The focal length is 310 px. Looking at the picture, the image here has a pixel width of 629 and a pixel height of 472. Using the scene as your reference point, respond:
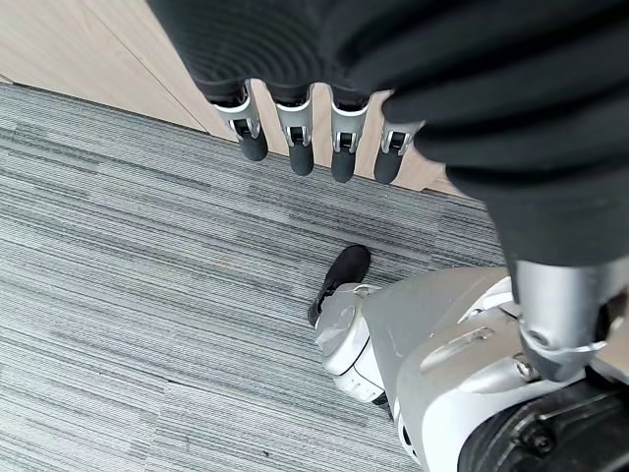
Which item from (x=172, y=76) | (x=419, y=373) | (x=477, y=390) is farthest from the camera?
(x=172, y=76)

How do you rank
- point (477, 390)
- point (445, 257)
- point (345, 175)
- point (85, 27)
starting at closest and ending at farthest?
point (477, 390) < point (345, 175) < point (85, 27) < point (445, 257)

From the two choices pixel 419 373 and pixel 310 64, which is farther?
pixel 419 373

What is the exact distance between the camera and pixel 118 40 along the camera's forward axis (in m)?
0.391

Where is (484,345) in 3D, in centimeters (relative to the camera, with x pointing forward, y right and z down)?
(13.1, 6.9, 3.9)

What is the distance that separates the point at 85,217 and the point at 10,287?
23.8 centimetres

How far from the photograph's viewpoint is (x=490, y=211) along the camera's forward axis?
6.7 centimetres

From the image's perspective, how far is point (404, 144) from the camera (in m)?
0.145

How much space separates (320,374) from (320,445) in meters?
0.147

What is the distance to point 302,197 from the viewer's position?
0.653 meters

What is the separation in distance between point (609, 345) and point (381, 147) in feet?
0.388

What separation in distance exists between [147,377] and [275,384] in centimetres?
27.8

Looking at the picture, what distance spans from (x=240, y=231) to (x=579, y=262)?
63.8 cm

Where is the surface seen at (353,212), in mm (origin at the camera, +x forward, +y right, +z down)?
(648, 68, -87)

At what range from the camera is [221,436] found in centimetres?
65.1

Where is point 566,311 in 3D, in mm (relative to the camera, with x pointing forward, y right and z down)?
(74, 59, 14)

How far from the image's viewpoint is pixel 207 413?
65.4 centimetres

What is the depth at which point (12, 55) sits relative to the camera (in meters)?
0.498

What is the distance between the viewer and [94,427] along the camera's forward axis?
0.668 meters

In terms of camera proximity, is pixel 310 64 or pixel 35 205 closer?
pixel 310 64

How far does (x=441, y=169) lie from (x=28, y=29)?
0.648 m

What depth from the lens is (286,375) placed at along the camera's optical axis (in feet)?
2.123

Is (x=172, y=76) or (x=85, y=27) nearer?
(x=85, y=27)
